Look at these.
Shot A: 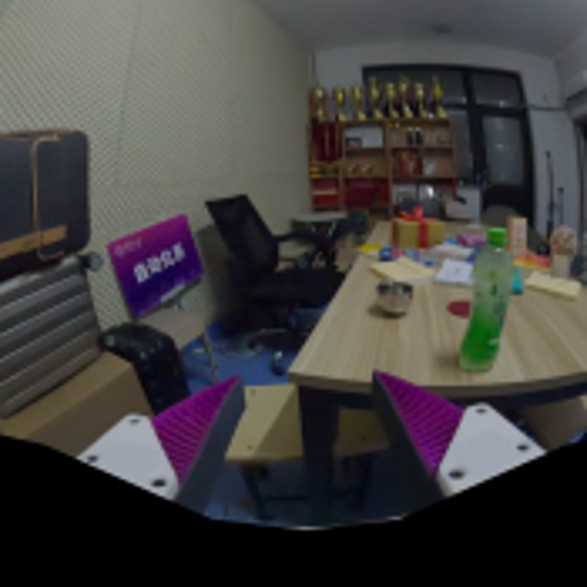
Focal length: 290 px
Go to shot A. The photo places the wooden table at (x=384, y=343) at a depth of 48.8 cm.
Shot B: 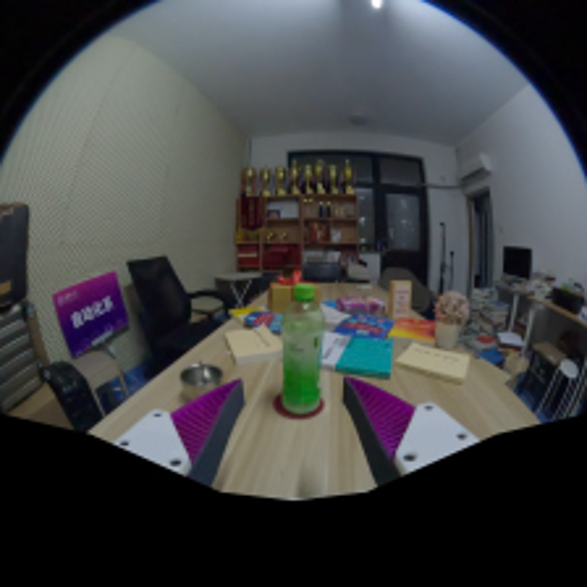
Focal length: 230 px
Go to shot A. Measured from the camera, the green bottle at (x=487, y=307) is 33.2 cm away.
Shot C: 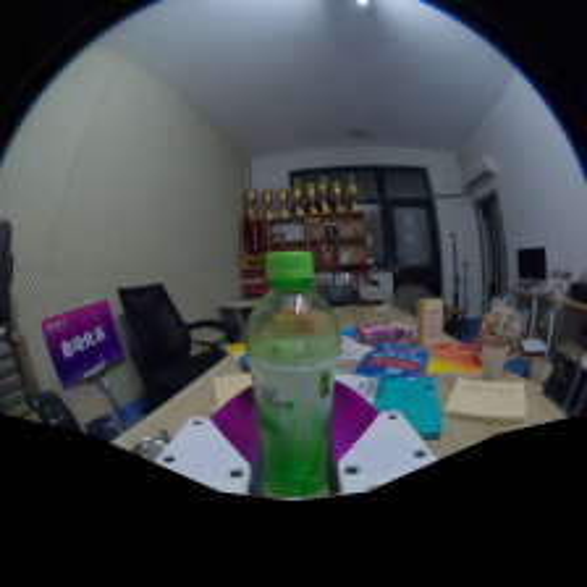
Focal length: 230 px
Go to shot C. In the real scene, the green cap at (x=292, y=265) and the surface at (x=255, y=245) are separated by 308.1 cm, point to point.
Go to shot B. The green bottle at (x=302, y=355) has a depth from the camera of 30.8 cm.
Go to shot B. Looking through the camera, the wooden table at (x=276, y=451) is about 25.3 cm away.
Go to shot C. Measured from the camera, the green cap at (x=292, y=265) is 10.1 cm away.
